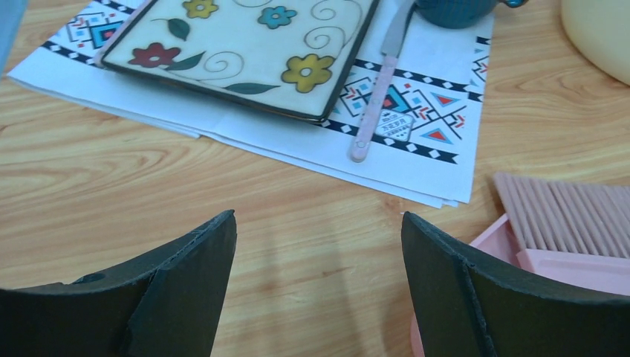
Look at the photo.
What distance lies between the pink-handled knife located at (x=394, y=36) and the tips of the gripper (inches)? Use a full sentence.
From the end effector fingertips to the pink-handled knife located at (x=394, y=36) it is 9.5 in.

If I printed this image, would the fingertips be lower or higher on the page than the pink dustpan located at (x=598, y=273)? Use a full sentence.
The fingertips are higher in the image.

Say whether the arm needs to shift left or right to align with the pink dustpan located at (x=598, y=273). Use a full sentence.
In this image, the pink dustpan located at (x=598, y=273) sits on the gripper's right.

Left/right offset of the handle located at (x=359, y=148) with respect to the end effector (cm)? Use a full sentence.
Relative to the jaws, the side-to-side position of the handle located at (x=359, y=148) is 3.1 cm to the right.

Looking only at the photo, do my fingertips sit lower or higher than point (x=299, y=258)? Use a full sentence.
In the photo, the fingertips appear higher than point (x=299, y=258).

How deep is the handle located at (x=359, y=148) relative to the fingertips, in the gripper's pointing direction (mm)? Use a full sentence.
The approach-axis offset between the TCP and the handle located at (x=359, y=148) is 95 mm.

